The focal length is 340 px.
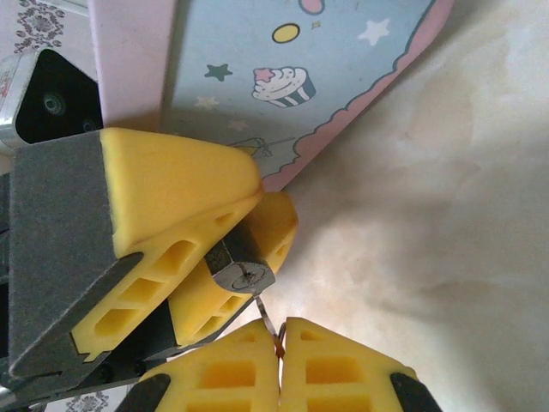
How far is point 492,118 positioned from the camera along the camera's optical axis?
0.279ft

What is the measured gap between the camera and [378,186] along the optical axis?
118 mm

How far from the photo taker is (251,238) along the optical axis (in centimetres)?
10.0

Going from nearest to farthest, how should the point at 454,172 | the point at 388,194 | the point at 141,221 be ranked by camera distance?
the point at 141,221 < the point at 454,172 < the point at 388,194

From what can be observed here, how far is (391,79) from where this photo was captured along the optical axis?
92 millimetres

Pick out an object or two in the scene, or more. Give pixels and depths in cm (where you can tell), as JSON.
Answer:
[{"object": "padlock", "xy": [242, 274], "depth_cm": 9.7}, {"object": "key", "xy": [266, 318]}]

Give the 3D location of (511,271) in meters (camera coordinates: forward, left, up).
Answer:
(0.079, -0.056, -0.015)

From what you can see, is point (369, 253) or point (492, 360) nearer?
point (492, 360)

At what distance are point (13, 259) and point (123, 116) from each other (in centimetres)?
4.5

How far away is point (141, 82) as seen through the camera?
83 millimetres

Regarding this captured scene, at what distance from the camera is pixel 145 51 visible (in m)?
0.075

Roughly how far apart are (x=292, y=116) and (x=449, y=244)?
58 millimetres

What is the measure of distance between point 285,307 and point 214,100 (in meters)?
0.110

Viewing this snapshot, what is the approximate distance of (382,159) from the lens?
4.63 inches

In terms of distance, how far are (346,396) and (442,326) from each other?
49mm

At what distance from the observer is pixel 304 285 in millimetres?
154

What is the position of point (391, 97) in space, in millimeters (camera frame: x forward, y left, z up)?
(116, -40, 39)

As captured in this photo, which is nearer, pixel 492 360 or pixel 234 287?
pixel 492 360
